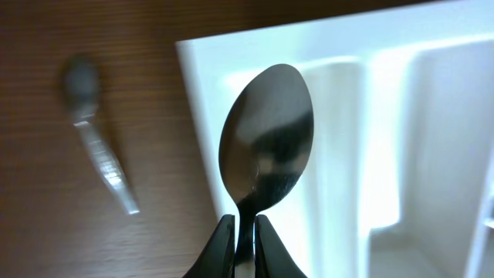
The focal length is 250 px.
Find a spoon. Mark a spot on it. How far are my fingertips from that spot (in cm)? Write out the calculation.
Where the fingertips would meet: pixel (245, 228), depth ≈ 9.5 cm
Spoon: pixel (81, 79), depth ≈ 17.5 cm
Ahead = object depth - fingertip depth = 17.5 - 9.5 = 8.0 cm
Right of the fingertips ≈ -11.7 cm
Down from the fingertips ≈ -7.6 cm
Distance = sqrt(ahead^2 + right^2 + down^2) = sqrt(8.0^2 + (-11.7)^2 + (-7.6)^2) = 16.1 cm
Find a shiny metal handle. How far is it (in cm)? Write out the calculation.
Position in the image: (102, 155)
Opposite edges: (85, 121), (131, 214)
Apparent span = sqrt((131 - 85)^2 + (214 - 121)^2) = 104 px
True span ≈ 8.6 cm
Distance from the camera = focal length * true span / apparent span = 250 * 8.6 / 104 = 20.7 cm
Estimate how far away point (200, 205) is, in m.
0.216
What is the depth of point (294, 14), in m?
0.166
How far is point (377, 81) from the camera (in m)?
0.180
